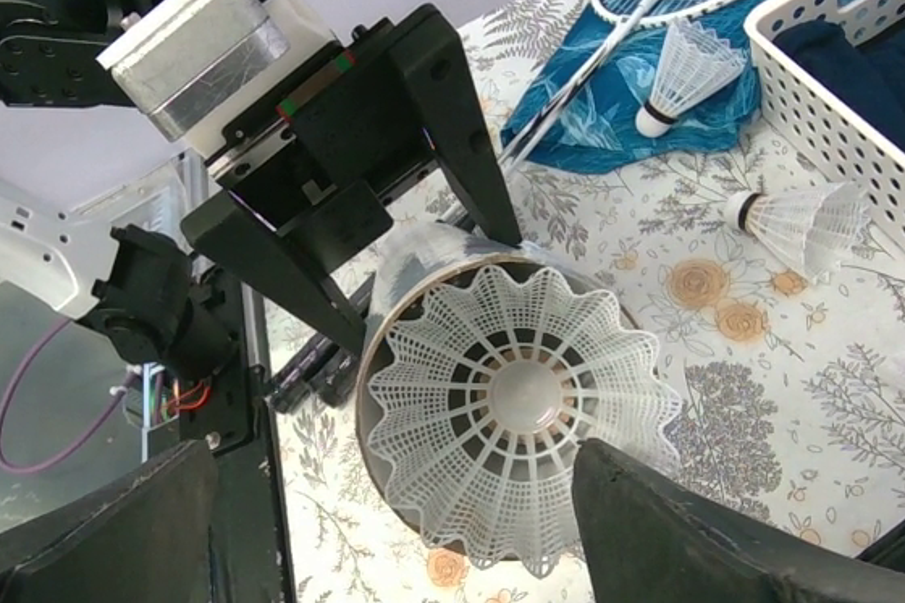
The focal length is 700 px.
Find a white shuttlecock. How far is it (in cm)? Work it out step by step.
Location: (519, 400)
Edge pixels: (393, 506), (623, 325)
Apparent size = √((623 - 393)² + (506 - 325)²) = 293 px
Physical size ≈ 6.2 cm
Distance from the camera = focal length · physical size / apparent size = 700 · 6.2 / 293 = 14.8 cm
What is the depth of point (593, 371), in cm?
15.5
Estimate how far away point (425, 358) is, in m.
0.15
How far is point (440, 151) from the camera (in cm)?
25.1
